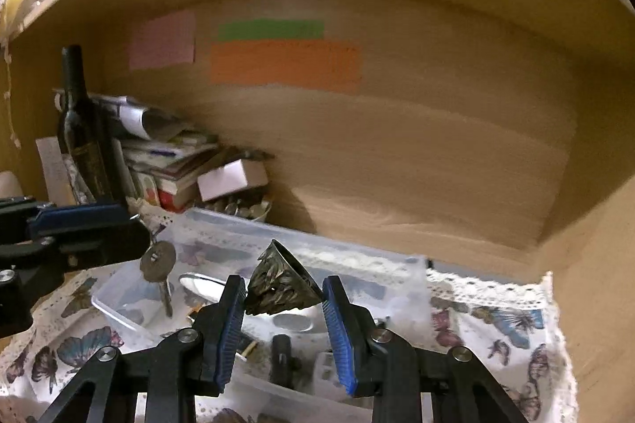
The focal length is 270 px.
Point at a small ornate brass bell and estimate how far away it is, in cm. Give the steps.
Position in the image: (280, 283)
Edge pixels: (249, 315), (302, 266)
Size in the image = √((302 - 249)² + (315 - 266)²) = 72 px
Actual size ≈ 3.2 cm
Depth = focal length × actual size / size in the image = 270 × 3.2 / 72 = 12.0 cm
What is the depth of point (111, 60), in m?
0.388
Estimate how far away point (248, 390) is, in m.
0.196
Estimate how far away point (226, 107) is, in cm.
37.0
